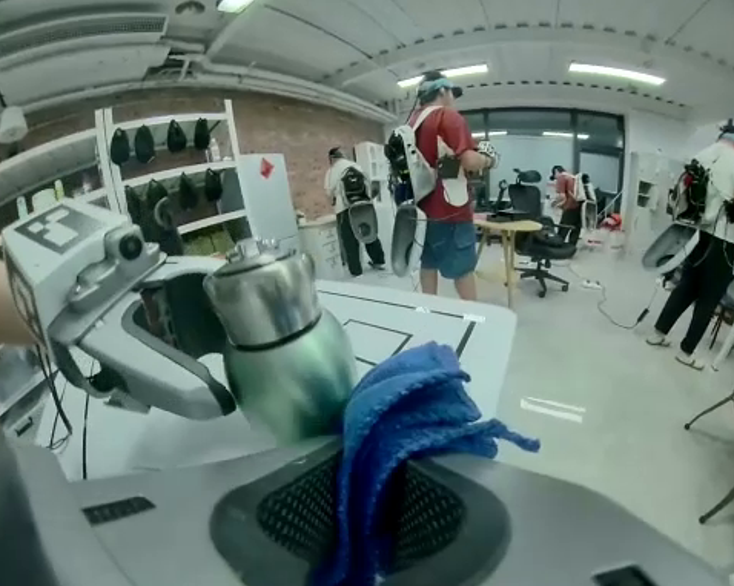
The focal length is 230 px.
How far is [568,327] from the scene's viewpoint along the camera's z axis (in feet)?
4.875

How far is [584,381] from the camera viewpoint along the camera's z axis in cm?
102.9

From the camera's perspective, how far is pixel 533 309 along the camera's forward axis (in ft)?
5.850

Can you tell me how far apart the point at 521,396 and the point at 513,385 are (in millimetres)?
85

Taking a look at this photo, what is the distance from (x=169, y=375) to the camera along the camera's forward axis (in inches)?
3.19

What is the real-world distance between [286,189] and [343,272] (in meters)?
1.363

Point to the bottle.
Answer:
[280, 345]

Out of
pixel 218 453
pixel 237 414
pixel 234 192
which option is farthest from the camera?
pixel 234 192

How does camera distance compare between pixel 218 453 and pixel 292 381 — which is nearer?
pixel 292 381

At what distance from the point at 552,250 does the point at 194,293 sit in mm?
2535

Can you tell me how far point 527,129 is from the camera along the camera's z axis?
334.4 centimetres

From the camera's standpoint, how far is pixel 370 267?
132.18 inches

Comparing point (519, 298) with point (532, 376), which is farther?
point (519, 298)

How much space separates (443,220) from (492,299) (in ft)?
3.644

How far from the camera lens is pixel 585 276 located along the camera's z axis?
220.9 cm

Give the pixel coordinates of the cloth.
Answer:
(396, 448)

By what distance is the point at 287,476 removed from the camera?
6.4cm

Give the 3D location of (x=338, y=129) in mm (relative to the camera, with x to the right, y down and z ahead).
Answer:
(-483, -2800, 3600)

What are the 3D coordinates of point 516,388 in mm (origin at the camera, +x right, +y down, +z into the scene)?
(868, 535, 1124)
